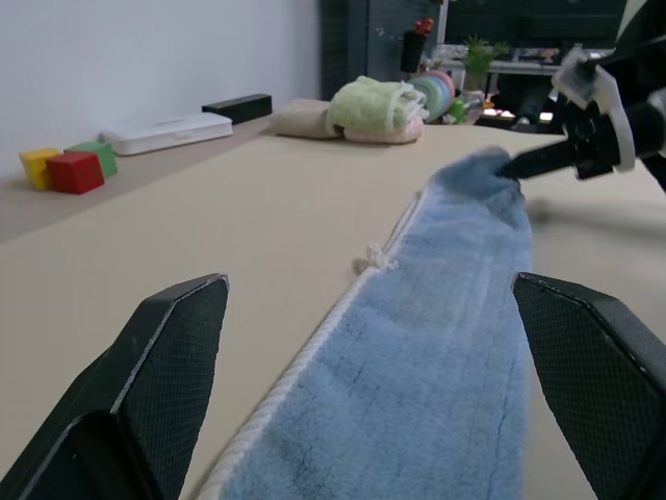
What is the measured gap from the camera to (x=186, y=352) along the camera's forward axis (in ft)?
0.252

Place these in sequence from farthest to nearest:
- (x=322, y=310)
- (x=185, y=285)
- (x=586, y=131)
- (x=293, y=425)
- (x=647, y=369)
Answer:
(x=586, y=131) → (x=322, y=310) → (x=293, y=425) → (x=185, y=285) → (x=647, y=369)

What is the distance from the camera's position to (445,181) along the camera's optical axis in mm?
443

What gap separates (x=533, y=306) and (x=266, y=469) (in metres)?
0.130

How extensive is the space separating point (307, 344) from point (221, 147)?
507 millimetres

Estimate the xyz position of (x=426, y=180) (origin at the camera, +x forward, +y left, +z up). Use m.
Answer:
(0.507, -0.117, 0.088)

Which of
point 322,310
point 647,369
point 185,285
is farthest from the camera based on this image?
point 322,310

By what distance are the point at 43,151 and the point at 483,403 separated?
21.82 inches

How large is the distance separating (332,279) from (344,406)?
119 millimetres

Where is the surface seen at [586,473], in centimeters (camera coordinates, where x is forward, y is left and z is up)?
(7.3, -4.6, -4.0)

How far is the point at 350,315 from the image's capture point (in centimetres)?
26.0

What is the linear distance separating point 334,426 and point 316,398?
1.8cm

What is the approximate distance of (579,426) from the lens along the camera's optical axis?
7.5 centimetres

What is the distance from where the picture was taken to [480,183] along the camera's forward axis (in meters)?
0.424

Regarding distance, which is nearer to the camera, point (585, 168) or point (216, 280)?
point (216, 280)

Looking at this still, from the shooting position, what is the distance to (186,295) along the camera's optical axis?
0.258ft

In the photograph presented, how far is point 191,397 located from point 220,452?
0.117 m

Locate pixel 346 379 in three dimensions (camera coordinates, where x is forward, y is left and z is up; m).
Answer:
(0.214, -0.007, -0.067)

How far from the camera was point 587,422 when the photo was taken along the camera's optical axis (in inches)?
2.87

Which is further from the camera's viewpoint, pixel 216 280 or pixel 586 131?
pixel 586 131

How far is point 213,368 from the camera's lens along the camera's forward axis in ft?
0.299

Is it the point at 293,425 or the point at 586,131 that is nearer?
the point at 293,425

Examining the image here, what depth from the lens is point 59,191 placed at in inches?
19.01
